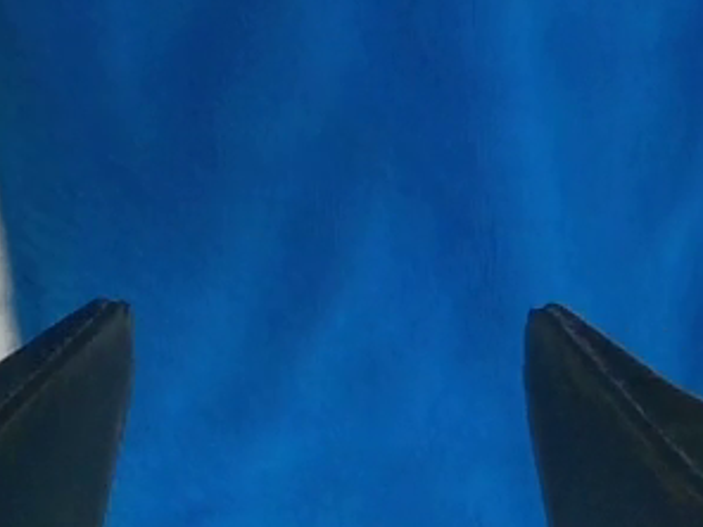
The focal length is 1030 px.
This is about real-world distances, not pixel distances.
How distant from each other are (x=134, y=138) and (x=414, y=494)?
10.4 cm

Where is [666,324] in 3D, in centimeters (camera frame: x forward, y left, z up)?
(23.5, -7.2, -1.3)

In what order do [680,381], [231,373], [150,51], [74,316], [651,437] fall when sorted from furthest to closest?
[680,381], [231,373], [150,51], [74,316], [651,437]

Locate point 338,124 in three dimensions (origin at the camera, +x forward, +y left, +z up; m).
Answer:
(0.187, 0.002, 0.026)

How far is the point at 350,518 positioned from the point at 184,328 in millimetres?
63

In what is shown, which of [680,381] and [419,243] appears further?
[680,381]

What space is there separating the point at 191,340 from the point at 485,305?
6.1 centimetres

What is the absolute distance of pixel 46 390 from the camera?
11.0cm

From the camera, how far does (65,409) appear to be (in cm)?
11.7

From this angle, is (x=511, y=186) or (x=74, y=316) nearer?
(x=74, y=316)

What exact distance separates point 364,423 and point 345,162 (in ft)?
0.19

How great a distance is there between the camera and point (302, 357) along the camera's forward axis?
0.20m

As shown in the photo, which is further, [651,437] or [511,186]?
[511,186]

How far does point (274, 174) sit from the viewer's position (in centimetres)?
18.6

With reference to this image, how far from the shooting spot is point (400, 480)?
0.23 meters

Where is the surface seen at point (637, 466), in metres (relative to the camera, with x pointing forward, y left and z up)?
(0.096, -0.026, -0.019)

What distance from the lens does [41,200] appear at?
174 mm

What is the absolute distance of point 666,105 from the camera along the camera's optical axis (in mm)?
211

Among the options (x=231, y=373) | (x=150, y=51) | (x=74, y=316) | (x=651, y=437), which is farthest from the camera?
(x=231, y=373)

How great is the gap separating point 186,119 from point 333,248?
0.04m

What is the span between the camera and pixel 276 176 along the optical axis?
18.7cm

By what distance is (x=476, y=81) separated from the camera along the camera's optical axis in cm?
19.3

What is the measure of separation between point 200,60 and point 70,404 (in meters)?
0.07
